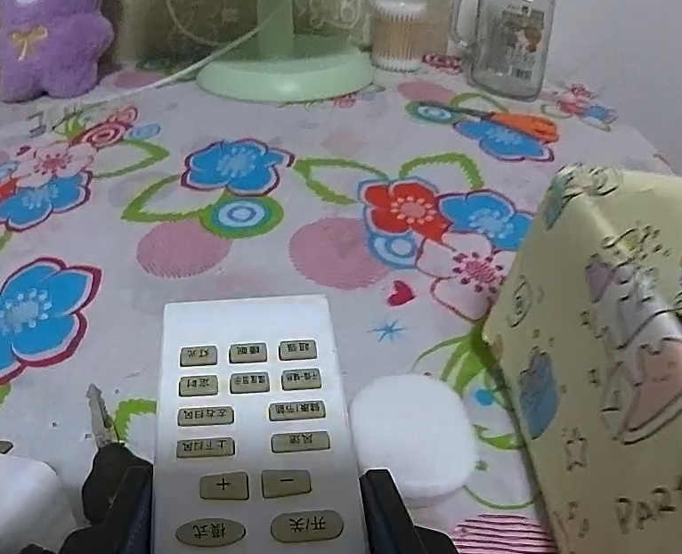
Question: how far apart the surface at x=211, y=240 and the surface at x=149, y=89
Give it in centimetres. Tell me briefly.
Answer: About 28.0 cm.

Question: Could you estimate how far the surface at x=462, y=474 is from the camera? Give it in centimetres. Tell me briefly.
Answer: I'd say 18.0 cm.

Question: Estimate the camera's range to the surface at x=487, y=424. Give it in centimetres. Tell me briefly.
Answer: Around 21.6 cm.

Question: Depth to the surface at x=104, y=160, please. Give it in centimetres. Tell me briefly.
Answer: 37.9 cm, roughly.

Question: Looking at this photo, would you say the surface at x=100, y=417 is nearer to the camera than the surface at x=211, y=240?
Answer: yep

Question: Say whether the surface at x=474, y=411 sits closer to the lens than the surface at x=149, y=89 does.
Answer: yep

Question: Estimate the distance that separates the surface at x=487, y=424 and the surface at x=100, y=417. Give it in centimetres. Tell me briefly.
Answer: Around 16.0 cm.

